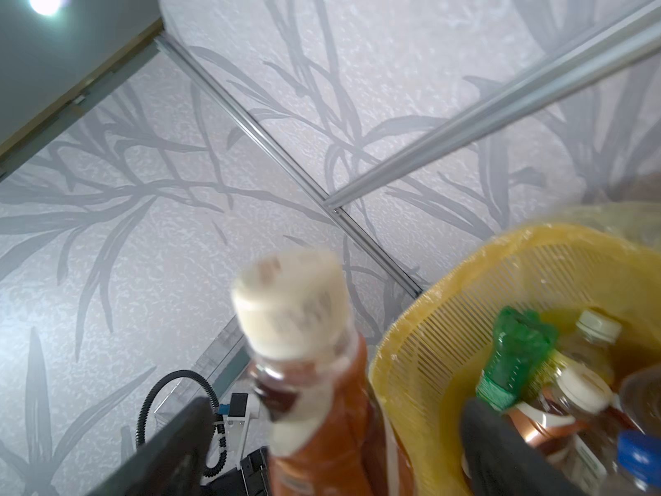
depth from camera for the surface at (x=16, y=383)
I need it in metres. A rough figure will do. 0.57 m
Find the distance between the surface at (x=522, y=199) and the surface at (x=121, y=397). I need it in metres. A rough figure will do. 0.89 m
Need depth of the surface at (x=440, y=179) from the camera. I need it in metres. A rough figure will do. 0.49 m
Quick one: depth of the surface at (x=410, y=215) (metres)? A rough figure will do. 0.63 m
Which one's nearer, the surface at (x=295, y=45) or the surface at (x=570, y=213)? The surface at (x=570, y=213)
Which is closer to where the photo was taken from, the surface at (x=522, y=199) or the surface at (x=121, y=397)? The surface at (x=522, y=199)
